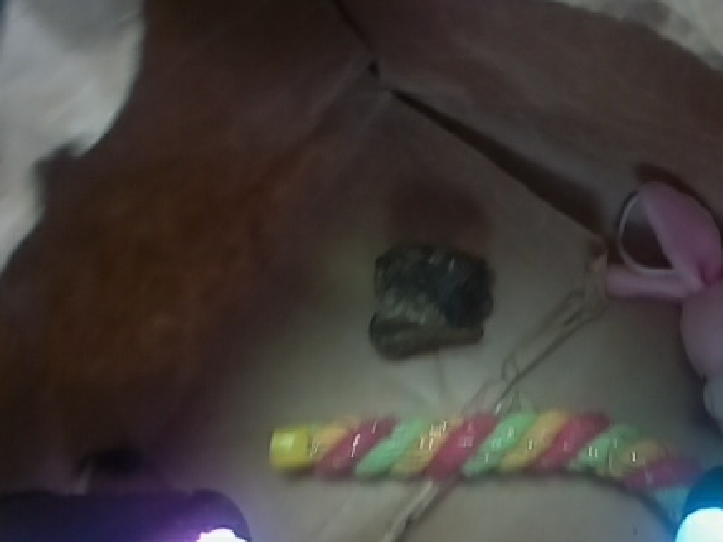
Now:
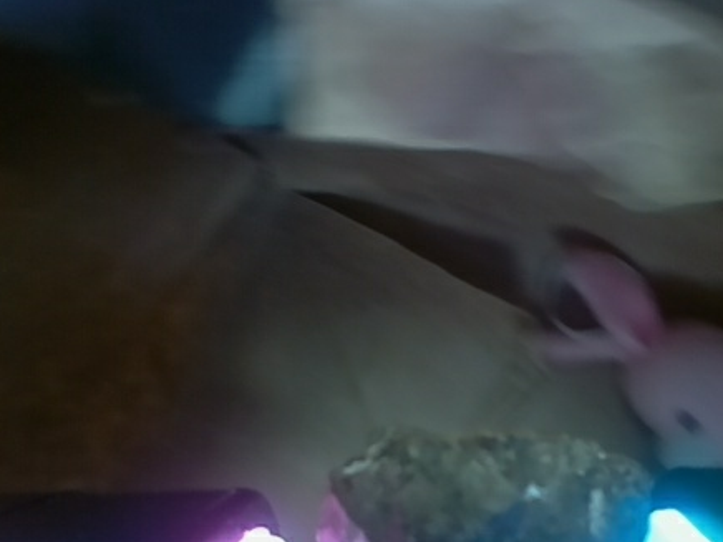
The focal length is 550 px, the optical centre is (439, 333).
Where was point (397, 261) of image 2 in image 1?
[483, 178]
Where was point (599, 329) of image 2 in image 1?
[665, 265]
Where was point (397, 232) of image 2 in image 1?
[488, 152]
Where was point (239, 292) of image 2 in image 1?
[336, 186]
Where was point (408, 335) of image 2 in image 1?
[482, 249]
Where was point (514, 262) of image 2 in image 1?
[594, 195]
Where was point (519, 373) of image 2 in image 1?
[580, 301]
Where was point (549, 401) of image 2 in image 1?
[605, 333]
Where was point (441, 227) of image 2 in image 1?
[530, 153]
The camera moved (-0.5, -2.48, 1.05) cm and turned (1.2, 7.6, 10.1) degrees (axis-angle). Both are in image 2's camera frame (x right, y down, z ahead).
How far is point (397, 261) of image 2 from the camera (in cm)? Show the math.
Match in image 1: (483, 178)
Lens distortion: small
With the camera's turn undone = (483, 178) rotated by (-1.2, -7.6, -10.1) degrees = (384, 191)
Parallax in y = 191 − 261 = -70 px
Pixels from centre = 191 − 333 = -142 px
Depth = (focal length × move down − pixels from centre × move ahead) / parallax = (550 × (-2.48) − (-142) × 1.05) / (-70) = (-1364 − (-149.1)) / (-70) = -1214.9 / (-70) = 17.4 cm
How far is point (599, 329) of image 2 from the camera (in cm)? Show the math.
Match in image 1: (665, 265)
Lens distortion: small
With the camera's turn undone = (665, 265) rotated by (-1.2, -7.6, -10.1) degrees = (570, 249)
Parallax in y = 249 − 329 = -80 px
Pixels from centre = 249 − 333 = -84 px
Depth = (focal length × move down − pixels from centre × move ahead) / parallax = (550 × (-2.48) − (-84) × 1.05) / (-80) = (-1364 − (-88.2)) / (-80) = -1275.8 / (-80) = 15.9 cm
